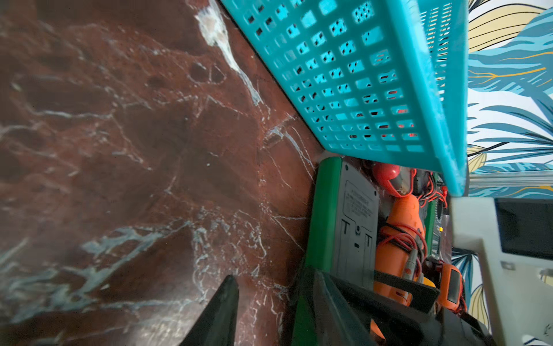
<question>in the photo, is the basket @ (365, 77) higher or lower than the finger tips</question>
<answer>higher</answer>
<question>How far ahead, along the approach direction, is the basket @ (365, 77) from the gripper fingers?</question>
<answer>2.2 inches</answer>
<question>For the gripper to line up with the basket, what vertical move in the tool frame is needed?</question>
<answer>up by 3.3 inches</answer>
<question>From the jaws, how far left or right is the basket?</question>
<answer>right by 2.0 inches</answer>
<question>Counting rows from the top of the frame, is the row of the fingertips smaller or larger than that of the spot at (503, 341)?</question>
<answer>smaller</answer>
